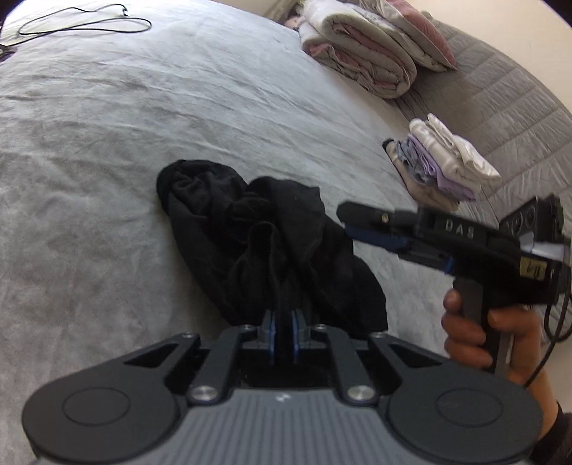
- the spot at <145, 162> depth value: 0.228 meters
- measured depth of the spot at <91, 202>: 0.179 meters
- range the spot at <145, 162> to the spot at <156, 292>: 0.135 meters
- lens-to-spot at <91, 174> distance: 0.191 meters
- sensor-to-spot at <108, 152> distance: 0.209 meters
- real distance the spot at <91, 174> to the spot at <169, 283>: 0.130 meters
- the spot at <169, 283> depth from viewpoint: 0.185 meters
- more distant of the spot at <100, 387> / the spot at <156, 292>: the spot at <156, 292>
